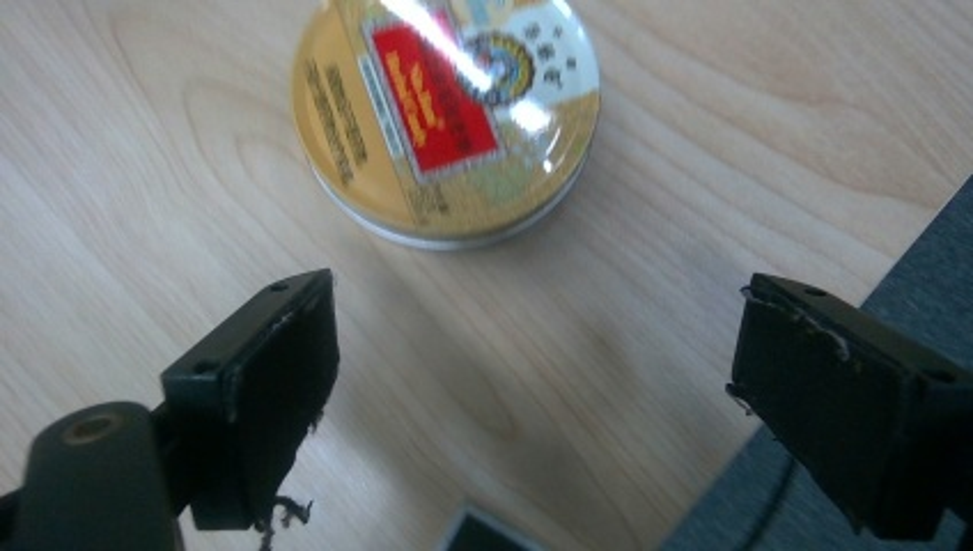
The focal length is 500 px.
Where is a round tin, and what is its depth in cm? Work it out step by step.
Position in the image: (448, 99)
Opposite edges: (297, 123), (595, 123)
Size in the image = 595 - 297 = 298 px
Real size ≈ 6.7 cm
Distance = focal length * real size / size in the image = 500 * 6.7 / 298 = 11.2 cm
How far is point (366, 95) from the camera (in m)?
0.113
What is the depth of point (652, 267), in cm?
13.2
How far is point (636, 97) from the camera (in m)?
0.139
